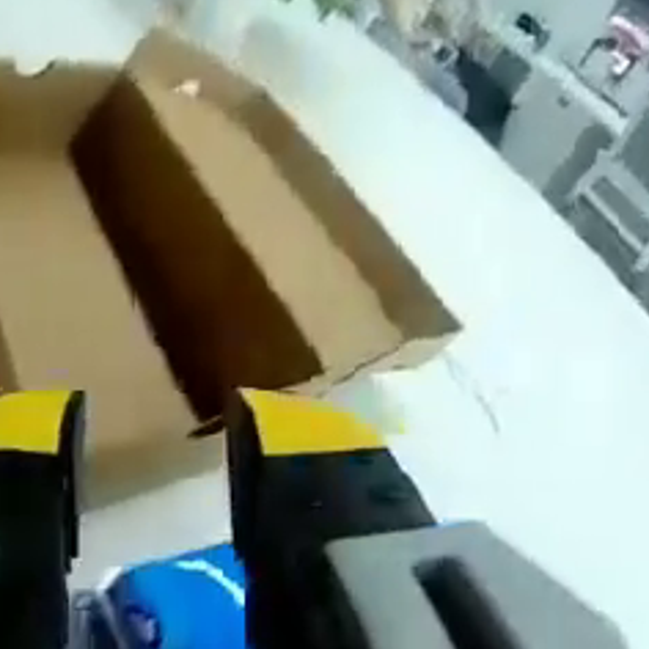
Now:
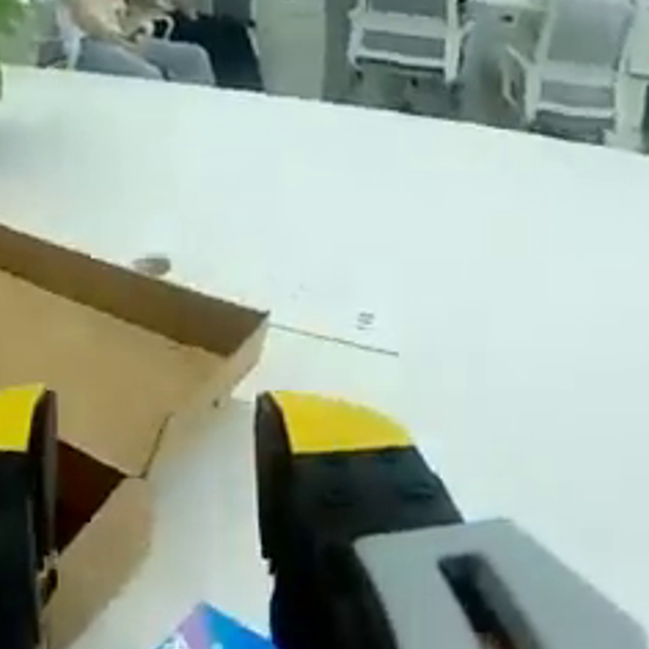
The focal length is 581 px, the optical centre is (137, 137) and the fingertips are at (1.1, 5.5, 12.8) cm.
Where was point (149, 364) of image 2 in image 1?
[361, 311]
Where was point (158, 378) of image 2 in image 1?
[363, 325]
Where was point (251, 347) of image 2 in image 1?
[432, 346]
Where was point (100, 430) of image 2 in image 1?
[319, 329]
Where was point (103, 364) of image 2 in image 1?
[328, 288]
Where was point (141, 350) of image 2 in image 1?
[357, 296]
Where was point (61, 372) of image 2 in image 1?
[296, 273]
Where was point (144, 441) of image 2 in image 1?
[343, 365]
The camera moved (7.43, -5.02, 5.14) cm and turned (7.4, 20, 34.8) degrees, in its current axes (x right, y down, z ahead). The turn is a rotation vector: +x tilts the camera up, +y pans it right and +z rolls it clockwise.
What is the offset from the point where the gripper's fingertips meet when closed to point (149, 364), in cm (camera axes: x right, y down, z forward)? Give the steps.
In image 1: (361, 311)
Lens distortion: too large to triangulate
Estimated depth ~ 35.6 cm
Right of the camera ~ 0.8 cm
Down from the camera ~ 14.7 cm
From the fingertips = (right, down, depth) - fingertips = (0.8, 14.7, 35.6) - (1.1, 5.5, 12.8) = (-0.3, 9.2, 22.8) cm
Between the fingers? no
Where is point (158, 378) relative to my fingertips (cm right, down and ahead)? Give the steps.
In image 1: (363, 325)
Lens distortion: too large to triangulate
Estimated depth ~ 34.0 cm
Right of the camera ~ 1.3 cm
Down from the camera ~ 15.0 cm
From the fingertips = (right, down, depth) - fingertips = (1.3, 15.0, 34.0) - (1.1, 5.5, 12.8) = (0.2, 9.5, 21.2) cm
Between the fingers? no
